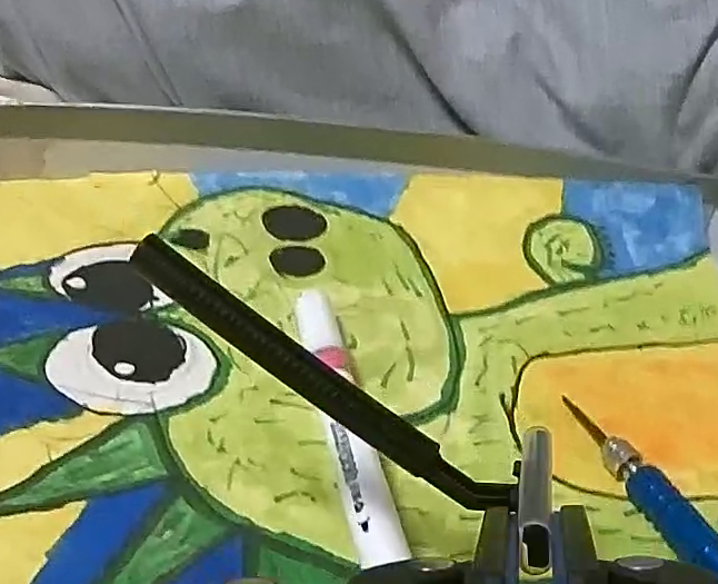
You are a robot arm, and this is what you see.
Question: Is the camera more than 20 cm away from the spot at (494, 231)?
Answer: yes

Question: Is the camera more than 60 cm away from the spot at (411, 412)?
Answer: no

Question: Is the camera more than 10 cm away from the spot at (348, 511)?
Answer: yes

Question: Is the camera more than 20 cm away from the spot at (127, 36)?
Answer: yes

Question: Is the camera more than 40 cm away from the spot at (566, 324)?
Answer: no

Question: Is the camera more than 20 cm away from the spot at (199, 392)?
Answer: yes

